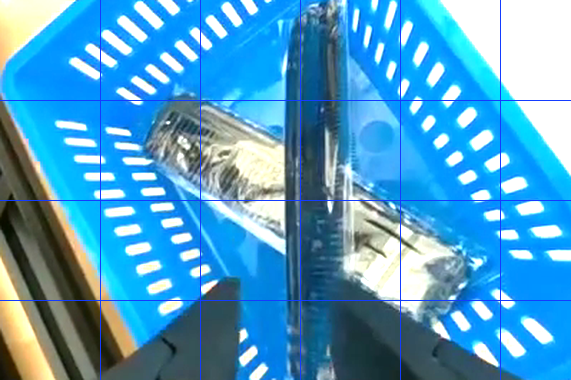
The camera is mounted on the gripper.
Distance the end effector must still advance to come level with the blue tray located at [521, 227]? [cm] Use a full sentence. Looking down the gripper's axis, the fingertips are behind the blue tray located at [521, 227] by 2.1 centimetres.
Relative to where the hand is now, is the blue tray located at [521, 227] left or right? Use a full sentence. With the gripper as reference, the blue tray located at [521, 227] sits to the right.
